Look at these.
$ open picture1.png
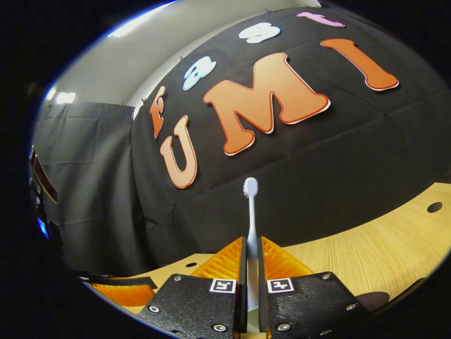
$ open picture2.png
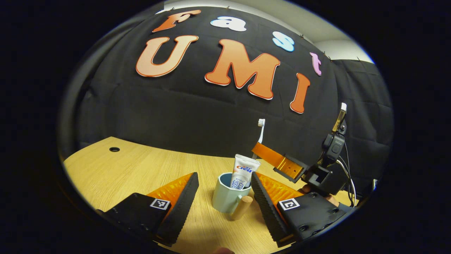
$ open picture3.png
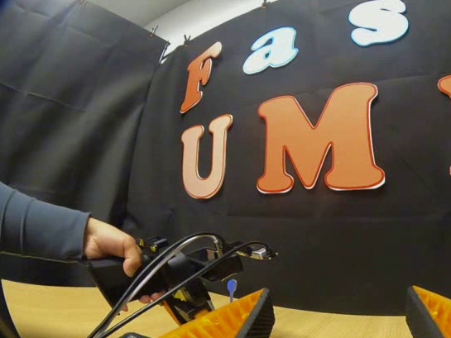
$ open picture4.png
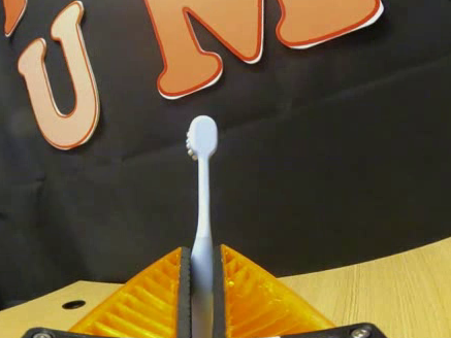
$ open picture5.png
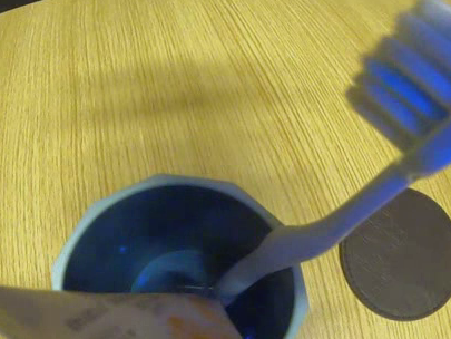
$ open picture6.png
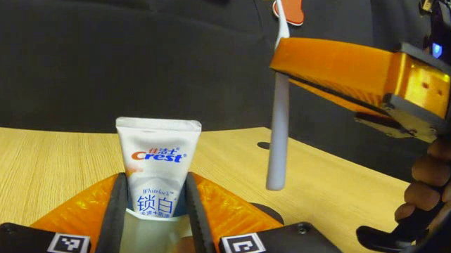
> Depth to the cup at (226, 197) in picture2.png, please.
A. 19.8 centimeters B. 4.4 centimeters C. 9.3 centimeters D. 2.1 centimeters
A
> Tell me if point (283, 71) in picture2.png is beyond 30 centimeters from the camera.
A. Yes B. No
A
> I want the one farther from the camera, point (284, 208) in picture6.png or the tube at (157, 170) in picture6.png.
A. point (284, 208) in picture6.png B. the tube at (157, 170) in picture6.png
A
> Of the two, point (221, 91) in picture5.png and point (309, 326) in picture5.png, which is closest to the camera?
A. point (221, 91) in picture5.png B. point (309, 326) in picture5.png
B
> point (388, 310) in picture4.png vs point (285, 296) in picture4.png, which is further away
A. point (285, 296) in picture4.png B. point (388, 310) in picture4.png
B
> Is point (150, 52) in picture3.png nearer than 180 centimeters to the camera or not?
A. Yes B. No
A
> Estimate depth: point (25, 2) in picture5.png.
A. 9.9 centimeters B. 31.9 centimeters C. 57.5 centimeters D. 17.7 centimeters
B
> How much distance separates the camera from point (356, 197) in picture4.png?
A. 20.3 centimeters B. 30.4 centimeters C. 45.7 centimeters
C
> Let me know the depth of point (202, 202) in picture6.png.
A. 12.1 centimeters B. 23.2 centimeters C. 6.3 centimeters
A
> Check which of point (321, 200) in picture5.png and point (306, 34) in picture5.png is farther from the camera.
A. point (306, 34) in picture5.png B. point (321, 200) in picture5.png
A
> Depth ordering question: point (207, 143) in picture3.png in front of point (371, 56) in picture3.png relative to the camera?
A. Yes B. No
B
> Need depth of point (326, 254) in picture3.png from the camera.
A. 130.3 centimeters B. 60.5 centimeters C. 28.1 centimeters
B
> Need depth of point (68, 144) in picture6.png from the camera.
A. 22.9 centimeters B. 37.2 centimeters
B
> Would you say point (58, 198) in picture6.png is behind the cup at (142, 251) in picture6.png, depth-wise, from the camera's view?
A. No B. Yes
B
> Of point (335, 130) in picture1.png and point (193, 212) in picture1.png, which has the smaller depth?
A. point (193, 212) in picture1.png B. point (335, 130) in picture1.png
B
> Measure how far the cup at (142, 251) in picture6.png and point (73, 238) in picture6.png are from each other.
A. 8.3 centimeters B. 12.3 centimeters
A
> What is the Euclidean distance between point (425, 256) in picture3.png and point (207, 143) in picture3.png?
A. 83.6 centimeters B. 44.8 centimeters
A
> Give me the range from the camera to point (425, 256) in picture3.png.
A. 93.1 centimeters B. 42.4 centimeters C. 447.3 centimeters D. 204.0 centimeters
B
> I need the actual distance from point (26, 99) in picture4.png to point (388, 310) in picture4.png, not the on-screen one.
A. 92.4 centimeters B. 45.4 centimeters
A
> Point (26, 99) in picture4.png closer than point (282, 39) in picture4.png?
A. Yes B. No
B
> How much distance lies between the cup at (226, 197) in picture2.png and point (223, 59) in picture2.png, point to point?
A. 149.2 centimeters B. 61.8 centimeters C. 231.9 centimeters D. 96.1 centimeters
B
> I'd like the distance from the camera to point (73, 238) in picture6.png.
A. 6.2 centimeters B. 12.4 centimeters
A
